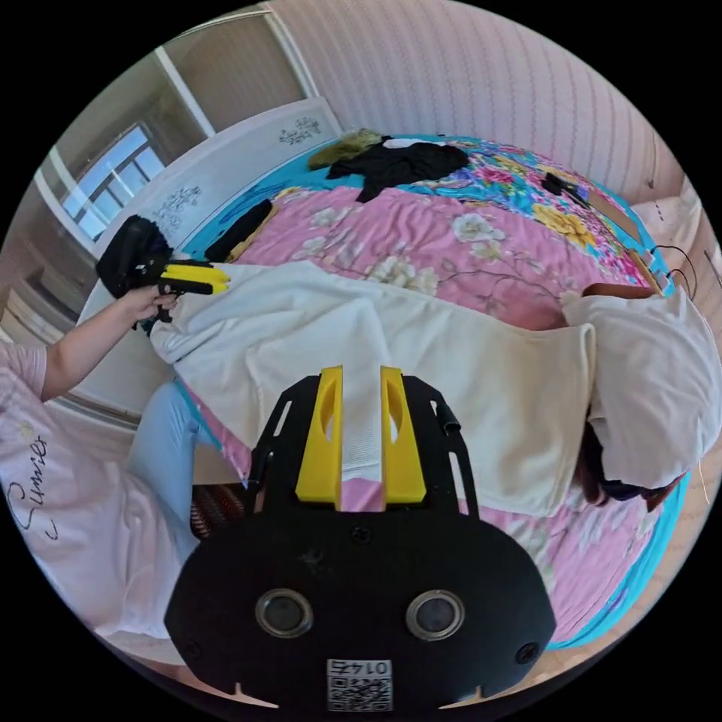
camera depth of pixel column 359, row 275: 37.8 centimetres
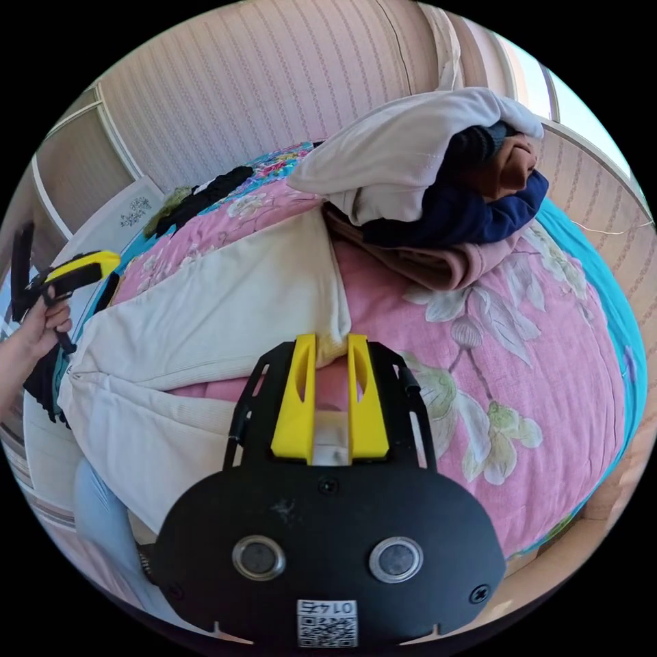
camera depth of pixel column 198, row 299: 22.8 centimetres
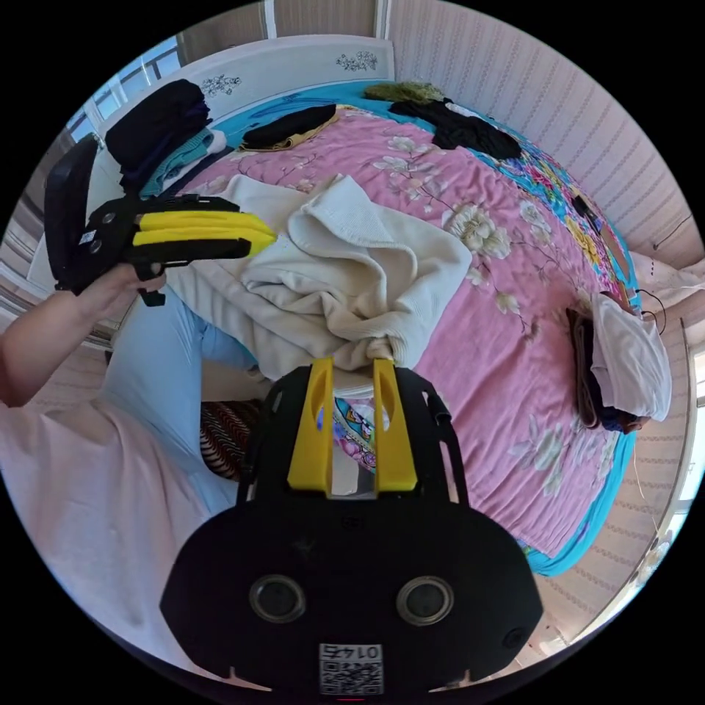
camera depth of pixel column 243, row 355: 61.3 centimetres
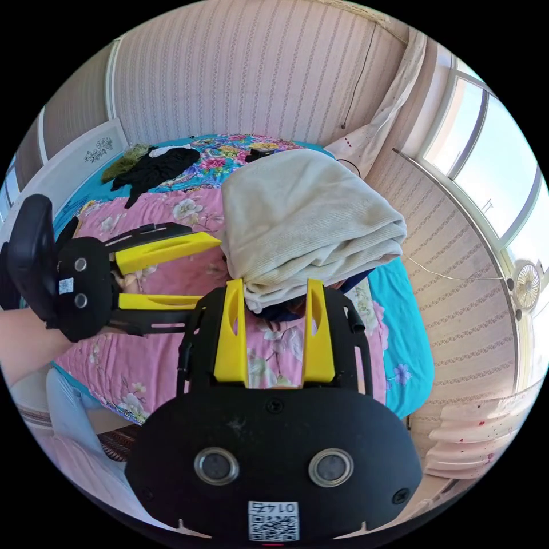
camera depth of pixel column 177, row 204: 48.4 centimetres
